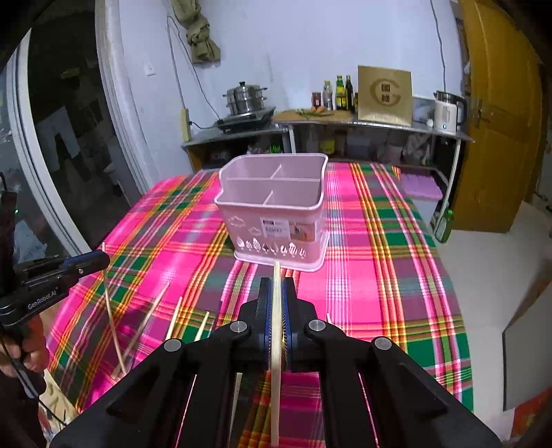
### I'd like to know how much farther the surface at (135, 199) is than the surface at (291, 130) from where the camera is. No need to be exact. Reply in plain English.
From the camera, the surface at (135, 199) is more distant than the surface at (291, 130) by 61 centimetres.

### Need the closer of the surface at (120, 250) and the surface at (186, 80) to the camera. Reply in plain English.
In the depth comparison of the surface at (120, 250) and the surface at (186, 80), the closer one is the surface at (120, 250).

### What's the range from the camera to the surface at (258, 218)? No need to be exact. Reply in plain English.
The surface at (258, 218) has a depth from the camera of 27 centimetres.

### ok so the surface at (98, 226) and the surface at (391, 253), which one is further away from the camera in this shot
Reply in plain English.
Of the surface at (98, 226) and the surface at (391, 253), the more remote from the camera is the surface at (98, 226).

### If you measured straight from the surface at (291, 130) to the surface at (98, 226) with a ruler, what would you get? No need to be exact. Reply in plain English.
The segment joining the surface at (291, 130) and the surface at (98, 226) has a length of 258 centimetres.

